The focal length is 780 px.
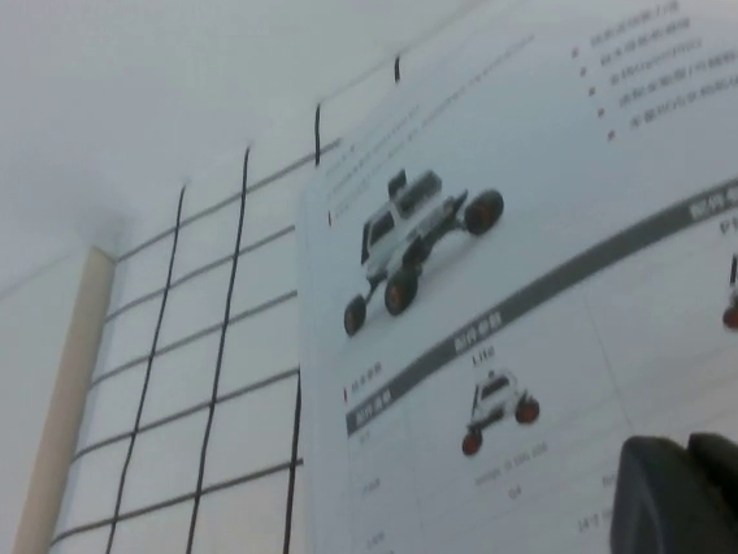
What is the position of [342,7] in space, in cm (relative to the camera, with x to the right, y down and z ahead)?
(-1.2, -12.4, 36.6)

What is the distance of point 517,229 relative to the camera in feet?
0.902

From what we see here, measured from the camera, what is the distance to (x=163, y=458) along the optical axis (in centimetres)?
34.0

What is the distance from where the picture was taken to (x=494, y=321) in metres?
0.260

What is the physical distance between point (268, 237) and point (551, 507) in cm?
22.1

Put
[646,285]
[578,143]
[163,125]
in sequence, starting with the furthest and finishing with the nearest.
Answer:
[163,125]
[578,143]
[646,285]

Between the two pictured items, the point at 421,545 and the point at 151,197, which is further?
the point at 151,197

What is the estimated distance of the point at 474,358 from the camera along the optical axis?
258mm

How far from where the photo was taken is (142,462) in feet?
1.137

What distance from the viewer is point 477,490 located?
0.232 meters

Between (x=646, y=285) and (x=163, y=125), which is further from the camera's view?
(x=163, y=125)

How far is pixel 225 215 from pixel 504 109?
0.581 ft

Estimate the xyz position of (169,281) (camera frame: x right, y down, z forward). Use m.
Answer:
(-0.107, 0.002, 0.421)

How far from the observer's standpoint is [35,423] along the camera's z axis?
408 millimetres

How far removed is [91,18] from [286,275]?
0.151 metres

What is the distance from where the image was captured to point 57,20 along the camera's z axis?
0.374m

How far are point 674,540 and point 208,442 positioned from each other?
26.9 cm

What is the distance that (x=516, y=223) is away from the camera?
0.277m

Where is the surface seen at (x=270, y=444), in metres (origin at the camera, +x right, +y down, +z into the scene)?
(-0.039, 0.066, 0.307)

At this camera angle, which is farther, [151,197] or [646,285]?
[151,197]

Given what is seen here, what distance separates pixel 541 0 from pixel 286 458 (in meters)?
0.221

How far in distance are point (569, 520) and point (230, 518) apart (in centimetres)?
14.0

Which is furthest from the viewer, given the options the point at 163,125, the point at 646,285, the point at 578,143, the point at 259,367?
the point at 163,125
